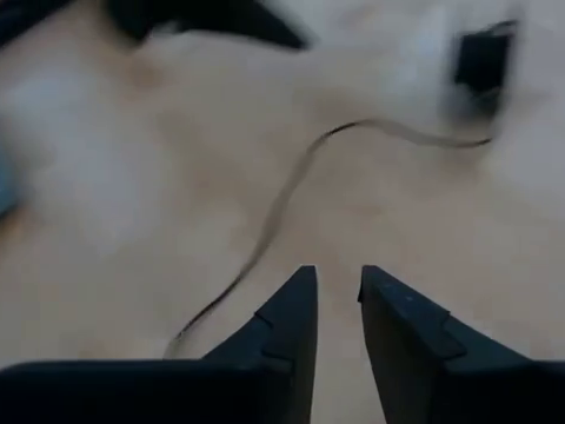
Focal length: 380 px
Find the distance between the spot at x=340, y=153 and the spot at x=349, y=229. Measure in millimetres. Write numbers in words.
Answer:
Sixty millimetres.
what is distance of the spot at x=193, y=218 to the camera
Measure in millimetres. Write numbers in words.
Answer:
Two hundred seventy-two millimetres.
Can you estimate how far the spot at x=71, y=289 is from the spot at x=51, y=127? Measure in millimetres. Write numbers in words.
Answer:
One hundred eighty millimetres.
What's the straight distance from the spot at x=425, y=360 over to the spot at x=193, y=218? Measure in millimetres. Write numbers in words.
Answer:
Two hundred twenty-nine millimetres.
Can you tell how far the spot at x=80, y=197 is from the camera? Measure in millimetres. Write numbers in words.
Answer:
Three hundred thirteen millimetres.
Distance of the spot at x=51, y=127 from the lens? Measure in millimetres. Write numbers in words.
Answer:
Three hundred seventy millimetres.
